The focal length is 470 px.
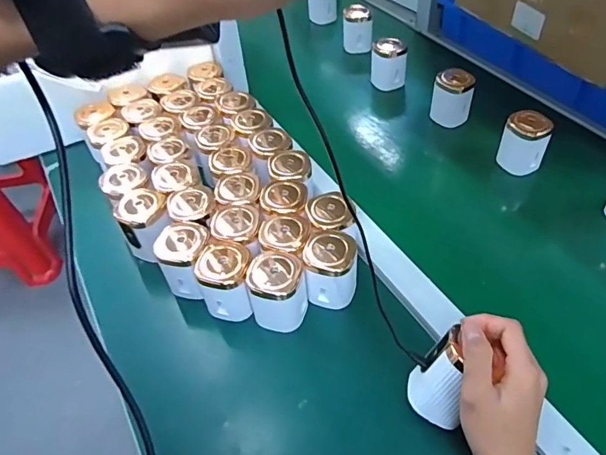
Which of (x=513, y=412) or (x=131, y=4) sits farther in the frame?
(x=513, y=412)

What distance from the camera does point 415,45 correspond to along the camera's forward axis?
0.988 m

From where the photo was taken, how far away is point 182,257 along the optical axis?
1.694ft

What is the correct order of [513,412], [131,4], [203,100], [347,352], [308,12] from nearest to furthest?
[131,4] < [513,412] < [347,352] < [203,100] < [308,12]

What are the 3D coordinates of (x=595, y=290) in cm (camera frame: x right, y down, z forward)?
(49.0, 10.6, 74.8)

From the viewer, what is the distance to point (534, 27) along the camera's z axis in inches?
26.70

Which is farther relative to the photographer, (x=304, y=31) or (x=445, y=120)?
(x=304, y=31)

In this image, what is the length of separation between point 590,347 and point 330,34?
796mm

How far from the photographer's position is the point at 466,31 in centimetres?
84.3

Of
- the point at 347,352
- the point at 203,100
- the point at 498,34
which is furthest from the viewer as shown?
the point at 498,34

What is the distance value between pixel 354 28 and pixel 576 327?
2.209 feet

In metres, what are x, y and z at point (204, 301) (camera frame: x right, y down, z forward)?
(-0.107, 0.081, 0.521)

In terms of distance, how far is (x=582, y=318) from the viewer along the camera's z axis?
75.4 cm

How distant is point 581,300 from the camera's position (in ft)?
2.502

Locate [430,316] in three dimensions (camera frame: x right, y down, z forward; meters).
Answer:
(0.139, 0.097, 0.499)

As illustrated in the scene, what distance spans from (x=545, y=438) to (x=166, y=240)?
1.384 ft

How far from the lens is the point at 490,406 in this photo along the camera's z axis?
347 mm

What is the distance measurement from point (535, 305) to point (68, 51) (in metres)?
0.851

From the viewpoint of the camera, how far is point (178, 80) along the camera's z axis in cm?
73.6

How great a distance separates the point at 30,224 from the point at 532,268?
1.350 metres

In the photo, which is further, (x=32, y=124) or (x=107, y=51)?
(x=32, y=124)

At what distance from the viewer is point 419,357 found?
0.406 meters

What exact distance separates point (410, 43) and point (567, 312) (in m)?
0.630
